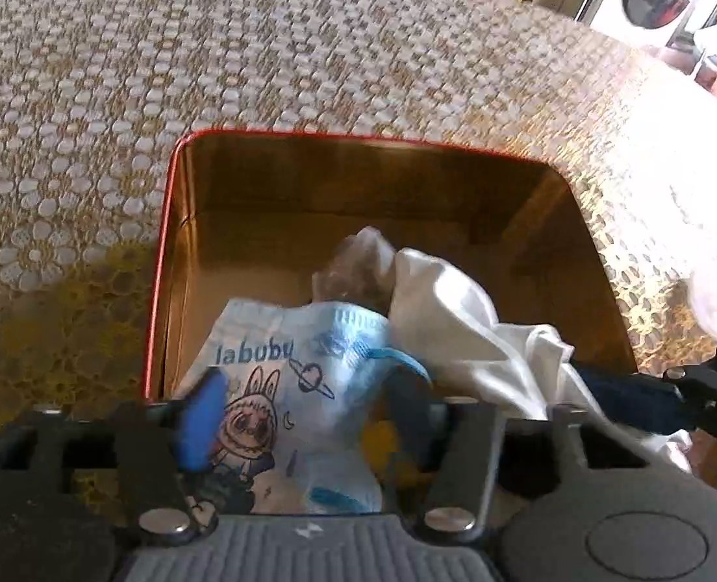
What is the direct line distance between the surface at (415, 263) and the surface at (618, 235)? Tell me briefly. Somewhere around 20.3 centimetres.
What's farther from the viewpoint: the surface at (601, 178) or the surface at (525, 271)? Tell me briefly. The surface at (601, 178) is further away.
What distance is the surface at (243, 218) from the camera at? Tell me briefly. Approximately 22.9 centimetres.
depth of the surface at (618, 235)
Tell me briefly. Approximately 30.5 centimetres.
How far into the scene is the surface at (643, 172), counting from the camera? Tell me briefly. Depth: 35.5 centimetres.
